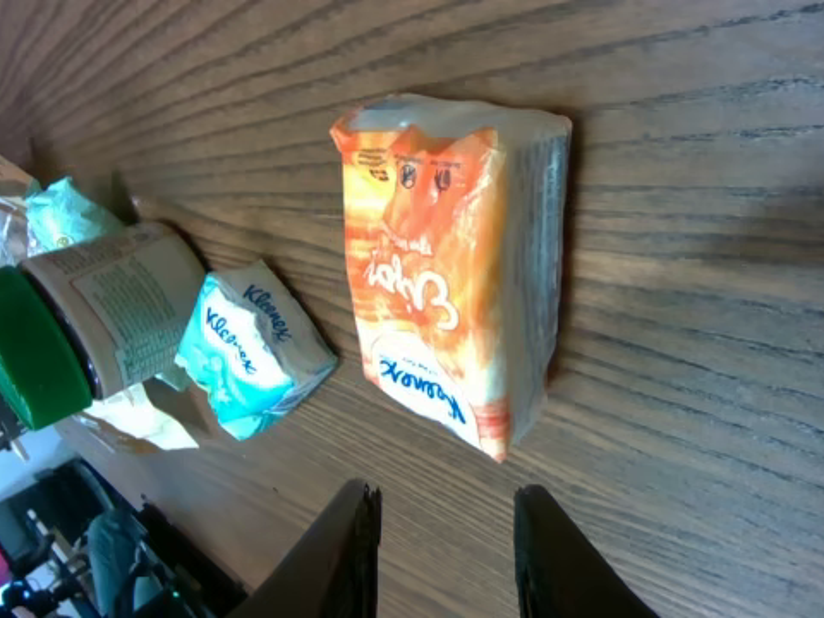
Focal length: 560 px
**Relative to the gripper, which way, left or right in the camera view, is the jar's sideways misalignment?**
Left

**If this image were split down the middle into two tiles, which tile would lack the jar, right or left?**
Right

